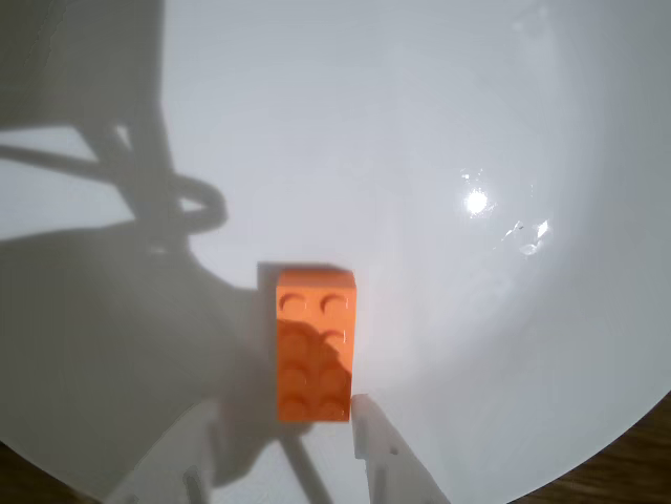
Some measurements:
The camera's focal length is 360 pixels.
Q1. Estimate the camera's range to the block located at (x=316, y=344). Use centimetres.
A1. 8.5 centimetres from the camera.

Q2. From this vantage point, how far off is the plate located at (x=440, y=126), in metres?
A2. Maybe 0.082 metres.

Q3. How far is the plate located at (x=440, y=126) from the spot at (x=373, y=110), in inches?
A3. Approximately 0.6 inches.

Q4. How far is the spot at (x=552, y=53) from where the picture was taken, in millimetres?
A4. That's 75 millimetres.

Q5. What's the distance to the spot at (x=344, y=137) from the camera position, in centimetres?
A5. About 8.3 centimetres from the camera.

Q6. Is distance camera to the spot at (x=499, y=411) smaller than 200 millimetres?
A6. Yep.

